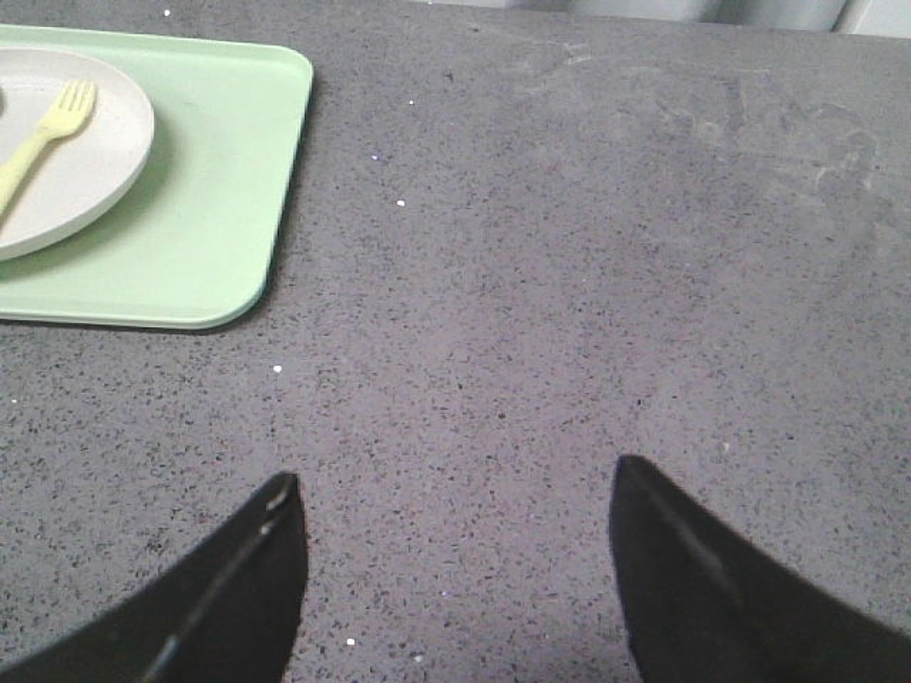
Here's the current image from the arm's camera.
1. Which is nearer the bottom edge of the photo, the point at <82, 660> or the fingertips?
The point at <82, 660>
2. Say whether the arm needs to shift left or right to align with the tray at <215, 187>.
Left
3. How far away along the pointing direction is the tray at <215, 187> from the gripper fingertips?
34.4 cm
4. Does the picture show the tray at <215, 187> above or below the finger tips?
Above
